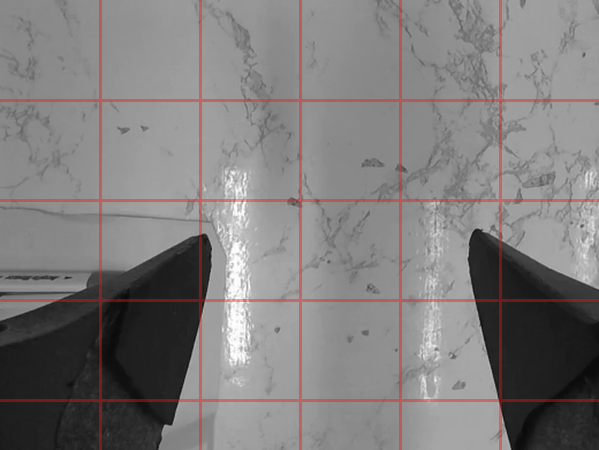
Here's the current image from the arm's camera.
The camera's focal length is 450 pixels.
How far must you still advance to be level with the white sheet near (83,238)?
3.5 inches

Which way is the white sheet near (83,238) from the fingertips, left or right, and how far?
left 6.9 inches

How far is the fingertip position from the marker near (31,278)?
10.3 inches

